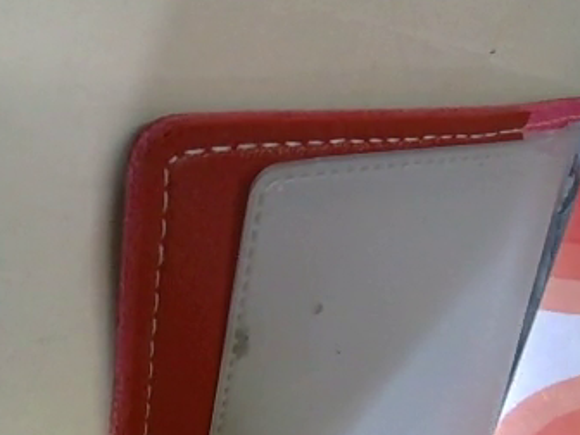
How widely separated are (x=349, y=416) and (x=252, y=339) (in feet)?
0.10

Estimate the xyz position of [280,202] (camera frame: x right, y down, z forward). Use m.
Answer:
(-0.001, -0.002, 0.076)

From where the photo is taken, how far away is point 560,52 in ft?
0.35

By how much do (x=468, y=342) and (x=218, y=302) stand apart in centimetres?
5.7

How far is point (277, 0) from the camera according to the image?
0.07 m

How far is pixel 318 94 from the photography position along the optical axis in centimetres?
7.9

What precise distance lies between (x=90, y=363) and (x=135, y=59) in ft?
0.11

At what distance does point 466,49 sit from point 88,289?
0.06 meters

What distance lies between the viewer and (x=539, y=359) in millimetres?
131

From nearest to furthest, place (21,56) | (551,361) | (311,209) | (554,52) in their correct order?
(21,56)
(311,209)
(554,52)
(551,361)

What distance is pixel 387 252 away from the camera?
3.66 inches

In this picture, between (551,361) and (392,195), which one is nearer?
(392,195)

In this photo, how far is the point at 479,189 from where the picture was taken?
101 mm

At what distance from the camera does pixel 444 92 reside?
94 millimetres

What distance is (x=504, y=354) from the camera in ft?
0.42

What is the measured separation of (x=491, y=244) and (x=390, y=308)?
0.02 metres

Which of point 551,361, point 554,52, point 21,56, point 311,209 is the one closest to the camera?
point 21,56

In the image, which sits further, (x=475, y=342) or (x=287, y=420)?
(x=475, y=342)

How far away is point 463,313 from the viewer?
0.11m

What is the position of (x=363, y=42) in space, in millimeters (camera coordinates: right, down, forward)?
(8, -20, 81)

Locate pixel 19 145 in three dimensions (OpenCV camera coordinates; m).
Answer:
(-0.024, -0.006, 0.058)

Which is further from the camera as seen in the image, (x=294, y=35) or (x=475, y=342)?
(x=475, y=342)
